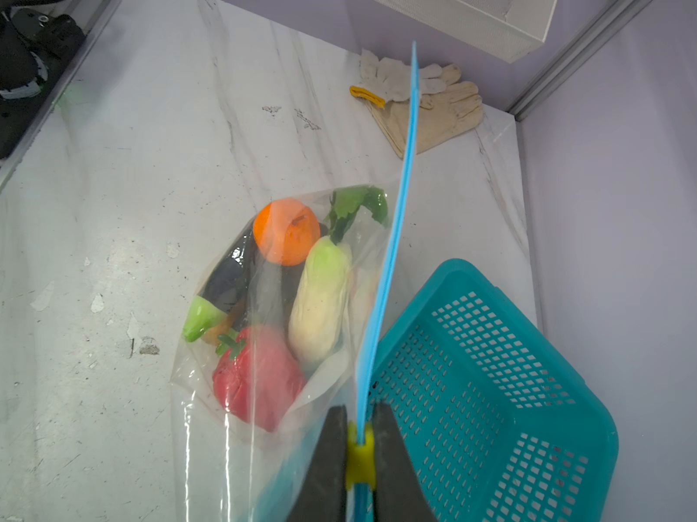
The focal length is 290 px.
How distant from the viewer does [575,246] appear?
0.457 m

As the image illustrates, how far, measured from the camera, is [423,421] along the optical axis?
36.7 centimetres

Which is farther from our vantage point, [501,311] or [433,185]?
[433,185]

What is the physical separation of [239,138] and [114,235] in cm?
18.9

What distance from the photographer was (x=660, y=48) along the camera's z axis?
391 mm

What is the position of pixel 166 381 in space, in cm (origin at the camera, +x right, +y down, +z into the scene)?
(-18.7, 11.6, 31.1)

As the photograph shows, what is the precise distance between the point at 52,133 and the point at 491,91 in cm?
72.2

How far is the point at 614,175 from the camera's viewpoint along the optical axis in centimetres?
42.0

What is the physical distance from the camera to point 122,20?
1.366ft

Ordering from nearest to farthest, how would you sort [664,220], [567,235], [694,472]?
[694,472] → [664,220] → [567,235]

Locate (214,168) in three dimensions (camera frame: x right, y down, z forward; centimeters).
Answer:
(-17.6, -11.5, 39.1)

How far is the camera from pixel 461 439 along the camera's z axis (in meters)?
0.373

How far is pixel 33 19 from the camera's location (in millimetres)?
354

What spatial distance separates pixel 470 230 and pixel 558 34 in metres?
0.368

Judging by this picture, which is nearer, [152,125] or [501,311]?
[501,311]

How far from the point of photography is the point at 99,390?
0.295 metres

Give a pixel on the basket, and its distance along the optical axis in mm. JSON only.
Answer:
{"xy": [508, 384], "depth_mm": 379}

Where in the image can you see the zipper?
(388, 252)

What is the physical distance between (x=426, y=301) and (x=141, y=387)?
0.980 ft

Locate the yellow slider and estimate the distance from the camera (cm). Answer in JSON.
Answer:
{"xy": [359, 456], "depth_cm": 7.8}
